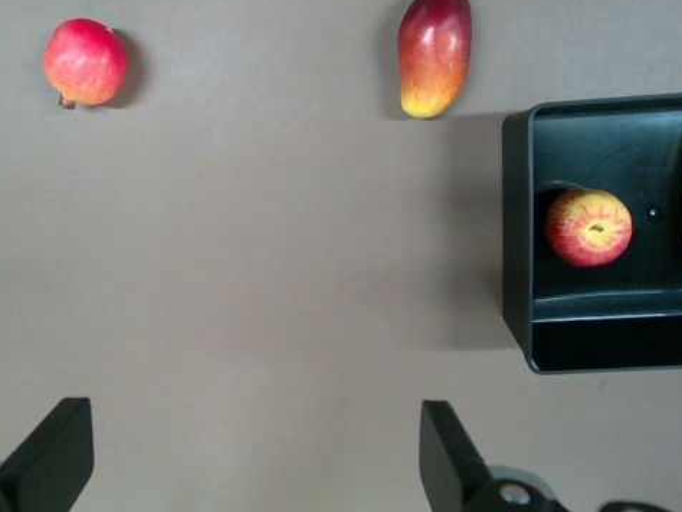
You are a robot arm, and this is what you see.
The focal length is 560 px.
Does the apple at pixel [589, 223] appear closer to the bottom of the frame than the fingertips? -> No.
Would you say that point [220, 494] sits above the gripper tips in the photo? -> No.
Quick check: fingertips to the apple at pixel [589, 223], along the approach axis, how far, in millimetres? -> 348 millimetres.
